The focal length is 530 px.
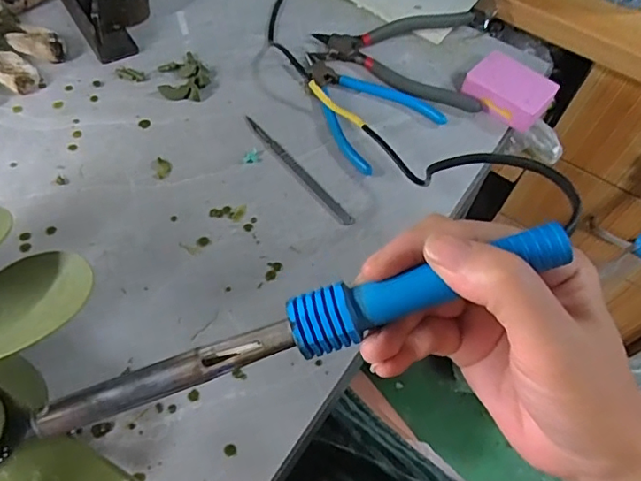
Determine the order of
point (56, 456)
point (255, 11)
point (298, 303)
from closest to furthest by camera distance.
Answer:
point (298, 303) < point (56, 456) < point (255, 11)

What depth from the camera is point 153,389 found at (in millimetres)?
218

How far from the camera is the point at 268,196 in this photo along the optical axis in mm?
433

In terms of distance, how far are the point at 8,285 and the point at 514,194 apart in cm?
77.1

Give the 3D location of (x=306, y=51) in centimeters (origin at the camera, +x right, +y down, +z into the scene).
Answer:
(-1.4, -19.1, 53.6)

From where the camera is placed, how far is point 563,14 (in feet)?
2.01

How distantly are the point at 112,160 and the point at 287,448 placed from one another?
271mm

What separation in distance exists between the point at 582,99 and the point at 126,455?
0.65 metres

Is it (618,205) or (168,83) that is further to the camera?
(618,205)

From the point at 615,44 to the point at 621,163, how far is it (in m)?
0.17

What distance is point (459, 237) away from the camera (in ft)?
0.65

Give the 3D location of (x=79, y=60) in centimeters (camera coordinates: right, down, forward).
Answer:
(-23.0, -17.2, 50.7)

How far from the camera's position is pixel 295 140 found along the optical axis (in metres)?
0.47

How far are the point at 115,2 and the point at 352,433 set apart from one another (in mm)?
490

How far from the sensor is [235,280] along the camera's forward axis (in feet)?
1.28

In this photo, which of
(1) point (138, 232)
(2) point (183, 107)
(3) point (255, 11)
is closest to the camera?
(1) point (138, 232)

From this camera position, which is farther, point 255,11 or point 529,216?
point 529,216

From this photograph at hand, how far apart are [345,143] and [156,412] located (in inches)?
10.48

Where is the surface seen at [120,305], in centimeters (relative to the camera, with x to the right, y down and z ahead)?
(-14.0, 4.6, 37.2)

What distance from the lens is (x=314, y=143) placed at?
472mm

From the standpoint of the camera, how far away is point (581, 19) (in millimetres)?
613

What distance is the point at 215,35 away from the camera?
536 mm

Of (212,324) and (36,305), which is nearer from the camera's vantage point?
(36,305)
